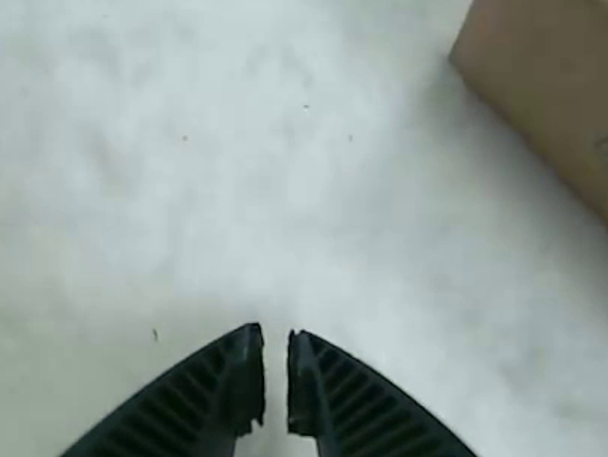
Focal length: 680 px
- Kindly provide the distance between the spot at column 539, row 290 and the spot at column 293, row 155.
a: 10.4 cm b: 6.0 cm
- b
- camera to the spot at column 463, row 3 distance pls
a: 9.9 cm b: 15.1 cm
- b
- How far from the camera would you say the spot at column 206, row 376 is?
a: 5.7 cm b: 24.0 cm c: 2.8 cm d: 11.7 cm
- d
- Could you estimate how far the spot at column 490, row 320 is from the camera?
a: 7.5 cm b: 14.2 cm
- b
